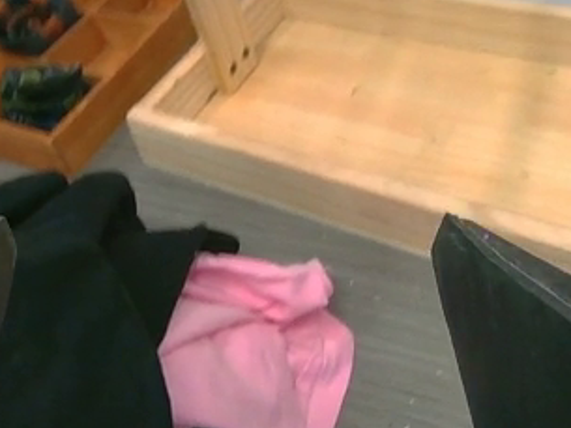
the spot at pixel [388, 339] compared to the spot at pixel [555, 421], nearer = spot at pixel [555, 421]
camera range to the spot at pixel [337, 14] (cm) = 68.8
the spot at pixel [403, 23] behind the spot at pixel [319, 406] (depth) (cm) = 21.1
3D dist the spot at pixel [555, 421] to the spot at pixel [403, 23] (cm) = 59.6
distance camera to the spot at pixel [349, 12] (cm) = 68.0
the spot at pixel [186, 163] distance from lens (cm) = 58.8
